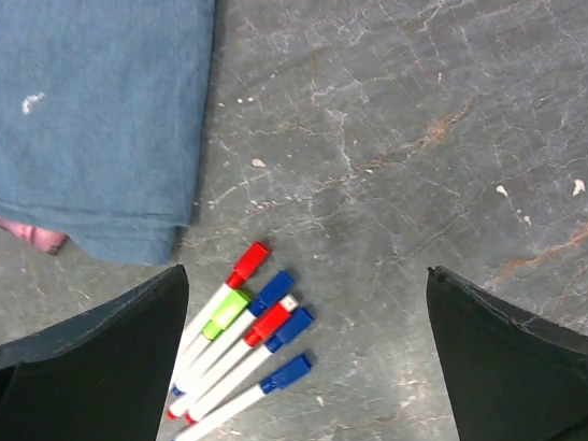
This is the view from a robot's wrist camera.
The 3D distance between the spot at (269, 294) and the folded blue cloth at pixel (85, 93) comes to 17.1cm.
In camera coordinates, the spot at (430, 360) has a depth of 25.8cm.
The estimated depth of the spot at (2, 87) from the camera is 26.8cm.
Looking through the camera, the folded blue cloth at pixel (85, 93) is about 26.8cm away.
